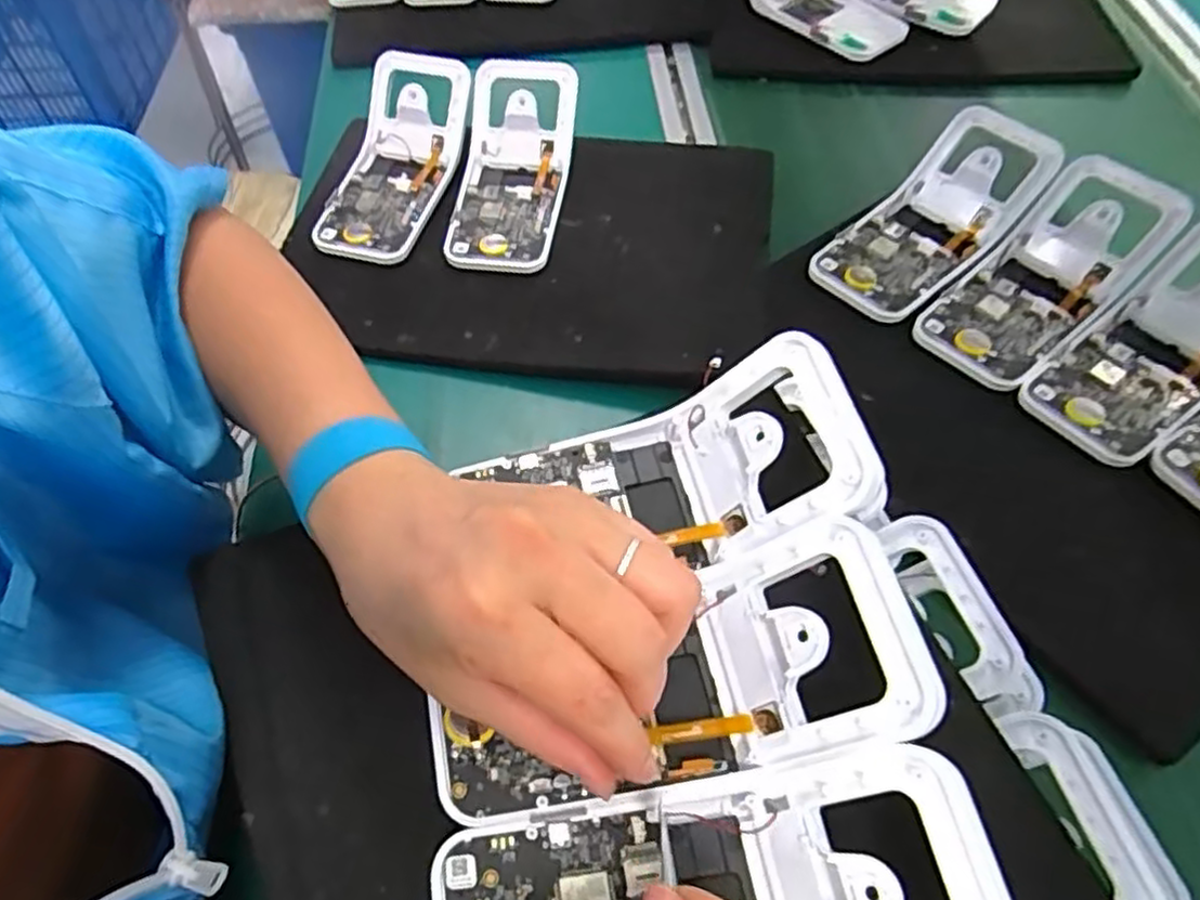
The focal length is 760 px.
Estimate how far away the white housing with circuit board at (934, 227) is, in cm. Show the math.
Edges: (847, 305), (1030, 127)
Physical span ≈ 17.5 cm
Span in pixels = sqrt((1030 - 847)^2 + (305 - 127)^2) = 255 px
Distance from the camera = focal length * physical span / span in pixels = 760 * 17.5 / 255 = 52.2 cm
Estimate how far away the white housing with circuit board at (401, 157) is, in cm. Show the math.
Edges: (439, 57), (361, 262)
Physical span ≈ 16.3 cm
Span in pixels = sqrt((439 - 361)^2 + (262 - 57)^2) = 219 px
Distance from the camera = focal length * physical span / span in pixels = 760 * 16.3 / 219 = 56.6 cm
